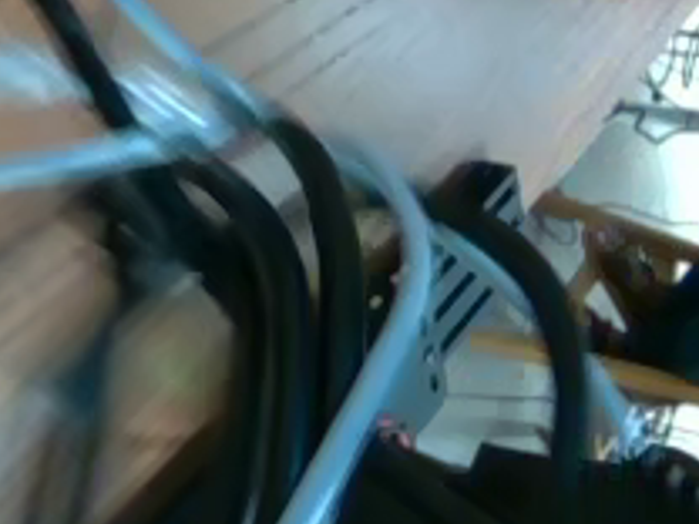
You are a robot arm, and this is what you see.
- Identify whichever of the point at column 216, row 41 and the point at column 297, row 230 lies farther from the camera.
- the point at column 297, row 230
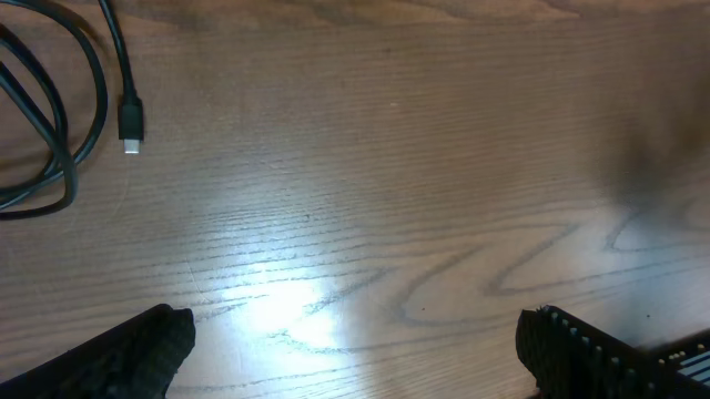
- Identify whichever of the point at column 357, row 198 and the point at column 637, row 68 lies farther from the camera.
- the point at column 637, row 68
